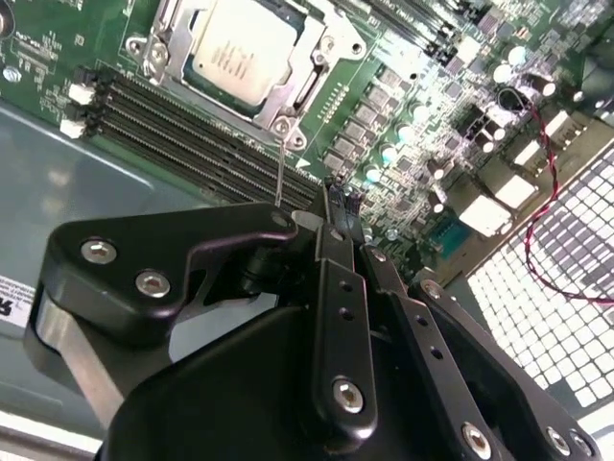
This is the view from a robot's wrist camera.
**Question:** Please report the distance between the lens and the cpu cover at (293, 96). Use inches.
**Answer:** I'd estimate 7.6 inches.

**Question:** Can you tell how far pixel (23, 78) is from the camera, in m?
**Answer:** About 0.198 metres.

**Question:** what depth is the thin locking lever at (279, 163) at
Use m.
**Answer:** I'd estimate 0.216 metres.

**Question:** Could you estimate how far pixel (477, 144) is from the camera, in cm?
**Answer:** Around 20.3 centimetres.

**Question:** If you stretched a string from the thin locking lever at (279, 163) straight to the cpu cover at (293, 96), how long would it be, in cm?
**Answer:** approx 3.9 centimetres

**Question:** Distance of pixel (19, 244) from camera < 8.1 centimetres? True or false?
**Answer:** false

